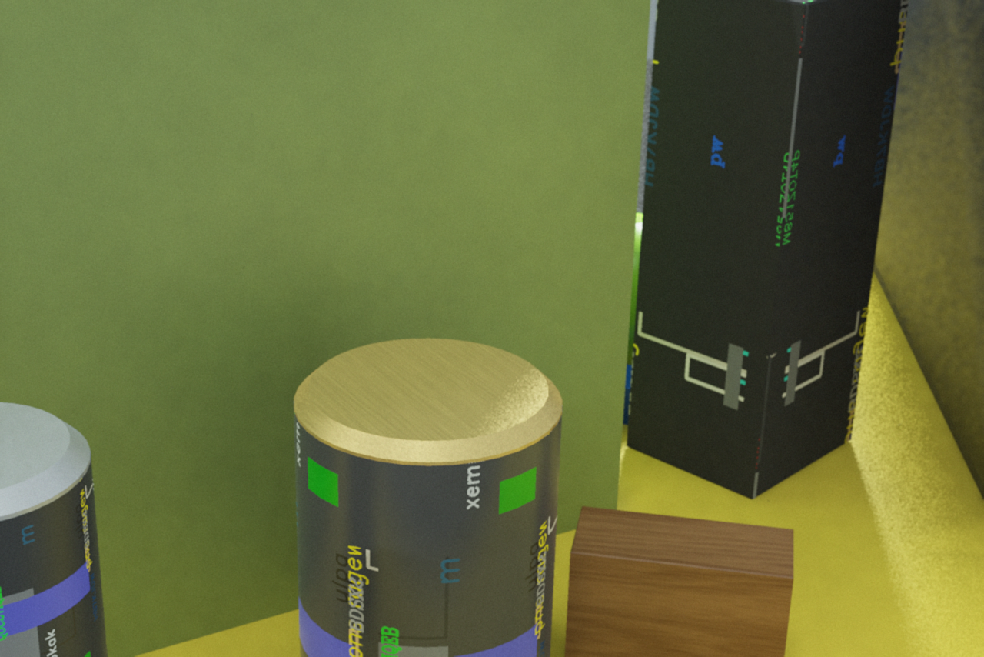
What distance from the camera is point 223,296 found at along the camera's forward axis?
0.467 m

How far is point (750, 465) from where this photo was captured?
0.595 meters

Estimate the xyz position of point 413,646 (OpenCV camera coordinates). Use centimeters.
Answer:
(-2.1, 8.5, 41.9)

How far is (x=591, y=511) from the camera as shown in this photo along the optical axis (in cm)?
49.6

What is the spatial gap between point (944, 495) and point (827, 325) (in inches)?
3.18

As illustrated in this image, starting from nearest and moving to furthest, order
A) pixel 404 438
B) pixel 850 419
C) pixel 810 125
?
pixel 404 438, pixel 810 125, pixel 850 419

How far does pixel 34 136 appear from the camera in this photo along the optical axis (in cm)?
42.1

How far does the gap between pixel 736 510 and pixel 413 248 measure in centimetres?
17.9

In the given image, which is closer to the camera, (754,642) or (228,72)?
(228,72)

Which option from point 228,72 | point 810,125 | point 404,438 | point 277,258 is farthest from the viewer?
point 810,125

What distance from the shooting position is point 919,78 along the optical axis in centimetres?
64.0

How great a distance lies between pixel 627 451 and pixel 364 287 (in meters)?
0.183

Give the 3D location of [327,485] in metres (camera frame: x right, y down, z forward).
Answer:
(-0.043, 0.041, 0.411)

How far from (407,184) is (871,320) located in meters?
0.358

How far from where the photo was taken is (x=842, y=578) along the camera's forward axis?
550mm

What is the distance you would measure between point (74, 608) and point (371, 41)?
0.198 m

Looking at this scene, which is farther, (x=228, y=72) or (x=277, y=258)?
(x=277, y=258)

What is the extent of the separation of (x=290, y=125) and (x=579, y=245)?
0.118 m

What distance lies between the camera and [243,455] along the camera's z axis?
0.490 meters

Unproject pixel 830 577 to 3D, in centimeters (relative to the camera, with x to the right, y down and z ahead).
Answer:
(11.9, 8.8, 55.1)

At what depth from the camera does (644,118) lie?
4.589m

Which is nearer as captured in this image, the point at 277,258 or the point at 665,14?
the point at 277,258

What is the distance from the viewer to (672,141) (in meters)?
0.579
